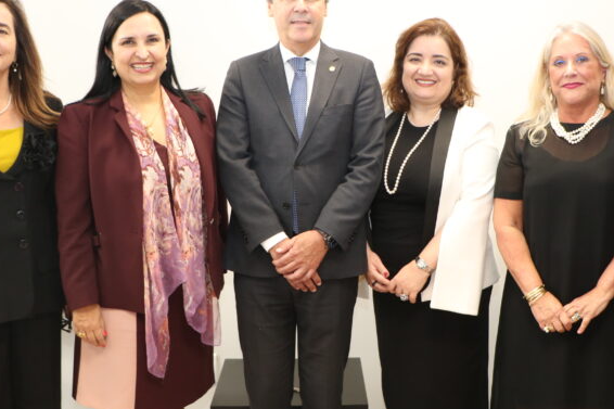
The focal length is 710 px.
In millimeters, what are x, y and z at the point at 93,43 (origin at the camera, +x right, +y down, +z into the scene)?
(-964, -731, 3354)

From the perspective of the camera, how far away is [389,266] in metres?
2.51

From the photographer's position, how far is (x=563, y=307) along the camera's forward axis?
7.29 ft

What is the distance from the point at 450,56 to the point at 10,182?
59.3 inches

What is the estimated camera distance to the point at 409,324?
8.23 ft

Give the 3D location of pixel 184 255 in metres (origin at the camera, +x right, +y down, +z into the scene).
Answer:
(-0.40, 0.17, 2.40)

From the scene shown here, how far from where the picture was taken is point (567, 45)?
7.20ft

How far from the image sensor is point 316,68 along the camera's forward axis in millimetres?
2442

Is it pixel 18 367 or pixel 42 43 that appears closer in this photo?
pixel 18 367

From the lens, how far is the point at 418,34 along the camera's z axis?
2.45 m

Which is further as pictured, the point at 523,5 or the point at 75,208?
the point at 523,5

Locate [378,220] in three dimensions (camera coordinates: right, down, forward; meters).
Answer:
(0.26, 0.06, 2.54)

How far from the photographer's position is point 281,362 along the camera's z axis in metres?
2.52

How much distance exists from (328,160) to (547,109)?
2.48 ft

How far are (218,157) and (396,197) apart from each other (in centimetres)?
63

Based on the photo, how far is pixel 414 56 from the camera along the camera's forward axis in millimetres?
2436

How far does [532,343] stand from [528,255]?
0.98 ft

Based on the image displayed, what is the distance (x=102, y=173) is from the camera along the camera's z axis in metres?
2.35

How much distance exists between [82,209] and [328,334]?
0.91 meters

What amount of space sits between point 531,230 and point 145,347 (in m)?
1.34

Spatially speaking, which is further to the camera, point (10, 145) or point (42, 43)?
point (42, 43)
